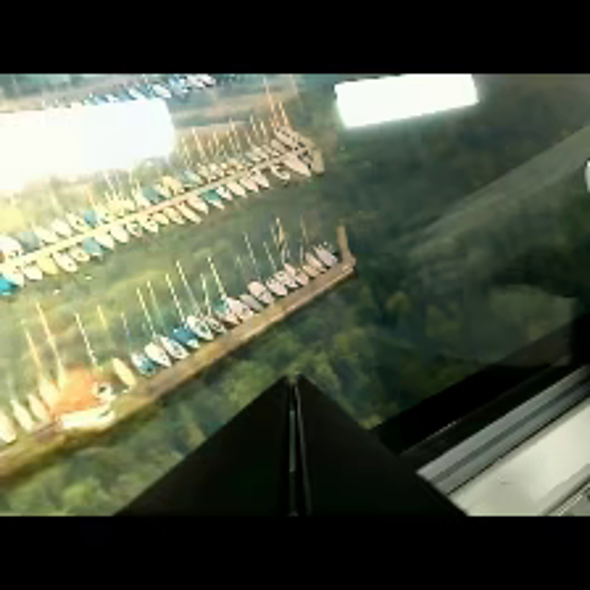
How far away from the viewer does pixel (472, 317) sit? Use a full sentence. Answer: The camera is separated from pixel (472, 317) by 0.702 m.
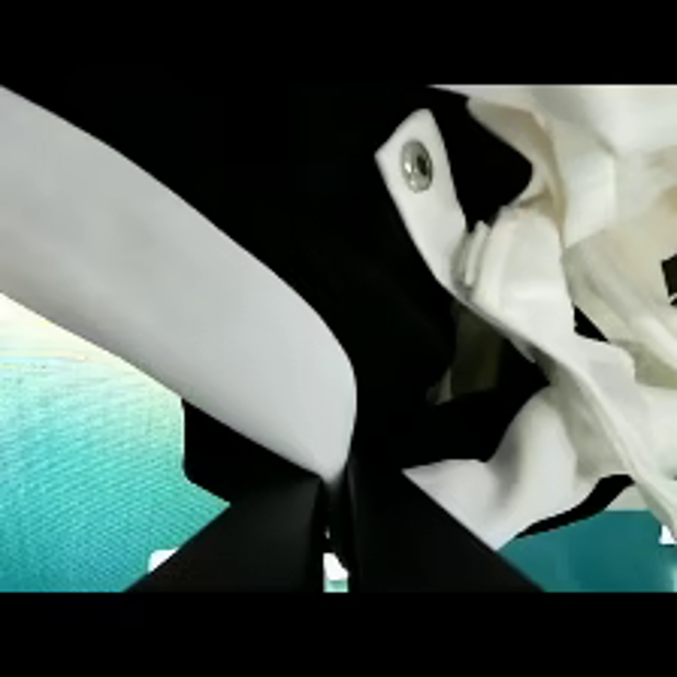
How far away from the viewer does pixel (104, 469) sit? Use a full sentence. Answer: The camera is separated from pixel (104, 469) by 0.231 m.
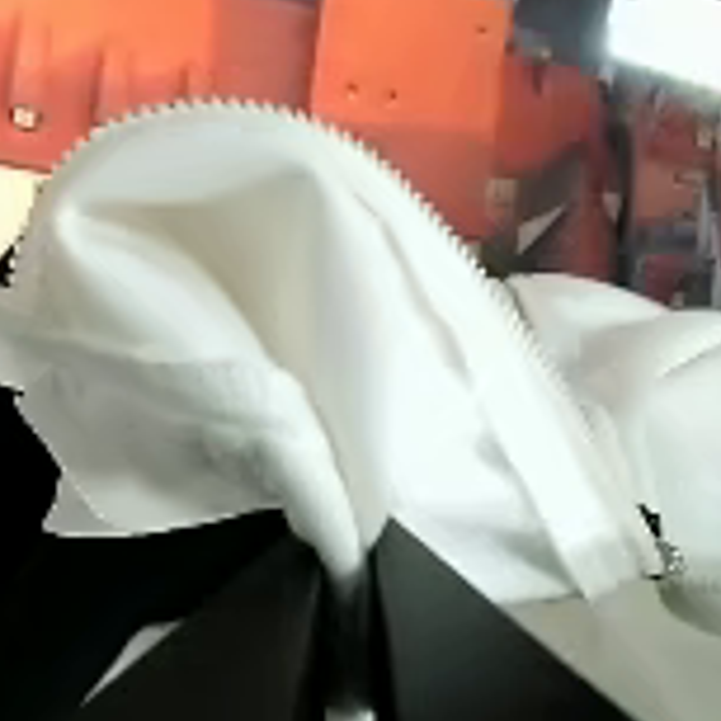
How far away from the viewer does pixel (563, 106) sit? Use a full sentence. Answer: The camera is separated from pixel (563, 106) by 0.450 m.
